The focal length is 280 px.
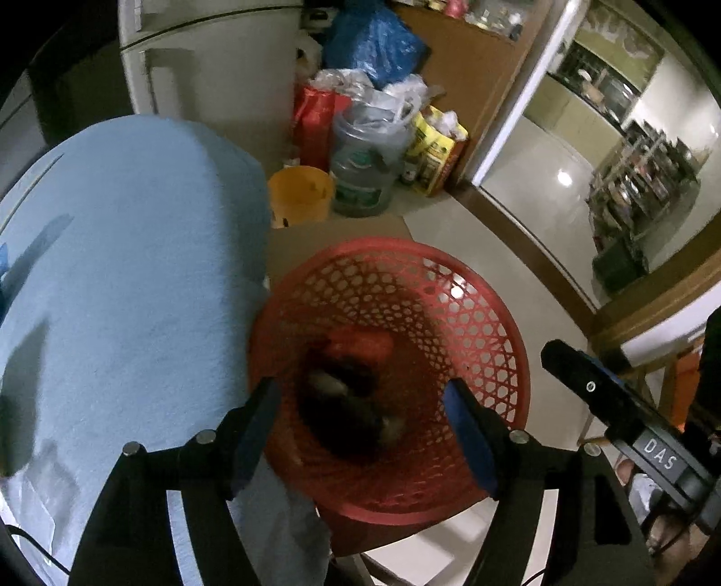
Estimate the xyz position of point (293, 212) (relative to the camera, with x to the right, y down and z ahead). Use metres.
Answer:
(-0.193, -0.275, 0.751)

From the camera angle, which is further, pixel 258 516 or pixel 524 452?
pixel 258 516

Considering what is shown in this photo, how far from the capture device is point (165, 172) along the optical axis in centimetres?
18.5

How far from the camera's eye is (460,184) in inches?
44.87

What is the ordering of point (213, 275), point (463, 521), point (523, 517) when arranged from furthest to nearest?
point (463, 521)
point (213, 275)
point (523, 517)

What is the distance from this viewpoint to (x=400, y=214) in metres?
1.031

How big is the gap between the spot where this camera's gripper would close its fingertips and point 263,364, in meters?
0.085

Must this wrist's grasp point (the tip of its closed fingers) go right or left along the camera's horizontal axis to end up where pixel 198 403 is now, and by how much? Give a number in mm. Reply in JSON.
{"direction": "left", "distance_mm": 83}

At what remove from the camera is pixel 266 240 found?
10.25 inches

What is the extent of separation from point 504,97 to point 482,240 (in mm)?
617

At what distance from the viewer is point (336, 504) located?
147 millimetres

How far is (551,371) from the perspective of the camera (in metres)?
0.121

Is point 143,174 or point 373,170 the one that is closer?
point 143,174

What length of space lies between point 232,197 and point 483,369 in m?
0.283

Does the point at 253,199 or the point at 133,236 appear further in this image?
the point at 253,199

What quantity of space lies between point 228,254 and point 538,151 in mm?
2729

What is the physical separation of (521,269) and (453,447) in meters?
1.058

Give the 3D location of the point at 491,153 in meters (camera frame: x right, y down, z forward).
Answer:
(0.606, -0.708, 1.031)

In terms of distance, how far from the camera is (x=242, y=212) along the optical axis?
7.85 inches

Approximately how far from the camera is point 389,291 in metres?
0.295

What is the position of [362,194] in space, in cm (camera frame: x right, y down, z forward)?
(1.0, -37.6, 87.4)

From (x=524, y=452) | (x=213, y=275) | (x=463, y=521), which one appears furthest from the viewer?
(x=463, y=521)

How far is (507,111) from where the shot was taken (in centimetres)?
78.3

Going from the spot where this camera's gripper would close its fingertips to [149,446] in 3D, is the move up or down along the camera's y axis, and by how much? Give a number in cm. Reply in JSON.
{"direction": "down", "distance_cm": 4.0}

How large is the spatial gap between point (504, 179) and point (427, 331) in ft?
5.013

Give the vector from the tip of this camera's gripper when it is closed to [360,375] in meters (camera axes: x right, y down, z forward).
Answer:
(0.001, 0.038, 0.158)

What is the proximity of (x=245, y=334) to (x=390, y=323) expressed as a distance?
0.208 meters
